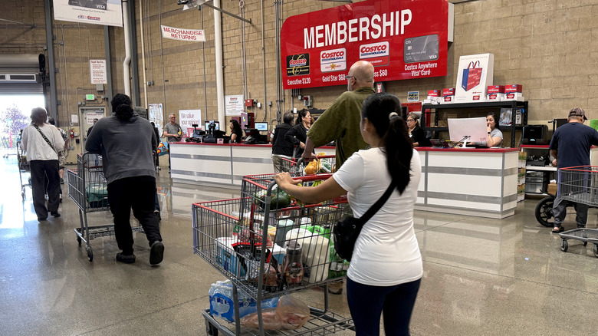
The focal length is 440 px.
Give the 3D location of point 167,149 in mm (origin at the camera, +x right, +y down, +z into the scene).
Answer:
(-3970, -567, 13211)

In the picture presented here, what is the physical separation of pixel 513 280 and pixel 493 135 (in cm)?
391

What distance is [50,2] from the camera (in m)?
15.2

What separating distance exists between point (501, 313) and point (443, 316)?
425mm

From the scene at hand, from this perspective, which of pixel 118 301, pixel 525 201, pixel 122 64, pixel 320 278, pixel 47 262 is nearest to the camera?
pixel 320 278

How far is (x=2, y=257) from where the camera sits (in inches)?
183

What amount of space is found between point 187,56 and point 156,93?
2.07 meters

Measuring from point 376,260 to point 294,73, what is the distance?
31.9ft

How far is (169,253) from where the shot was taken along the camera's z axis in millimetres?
4703

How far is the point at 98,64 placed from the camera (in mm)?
14812

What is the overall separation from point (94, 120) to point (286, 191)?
14.5 meters

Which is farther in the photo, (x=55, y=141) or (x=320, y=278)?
(x=55, y=141)

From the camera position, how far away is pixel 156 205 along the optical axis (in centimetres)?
611

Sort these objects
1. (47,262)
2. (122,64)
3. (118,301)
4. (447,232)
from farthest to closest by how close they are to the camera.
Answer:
1. (122,64)
2. (447,232)
3. (47,262)
4. (118,301)

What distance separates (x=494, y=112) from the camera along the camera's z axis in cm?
821

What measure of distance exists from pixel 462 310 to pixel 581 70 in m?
6.10

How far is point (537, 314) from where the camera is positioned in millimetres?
3092

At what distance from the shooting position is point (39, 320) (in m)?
3.10

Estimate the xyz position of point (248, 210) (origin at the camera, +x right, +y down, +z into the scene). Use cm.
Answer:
(-29, 24, 249)

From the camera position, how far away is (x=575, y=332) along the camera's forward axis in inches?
111

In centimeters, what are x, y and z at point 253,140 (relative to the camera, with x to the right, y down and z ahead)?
(-96, -57, 916)

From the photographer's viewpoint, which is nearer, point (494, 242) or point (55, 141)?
point (494, 242)

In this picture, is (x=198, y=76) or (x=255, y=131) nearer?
(x=255, y=131)
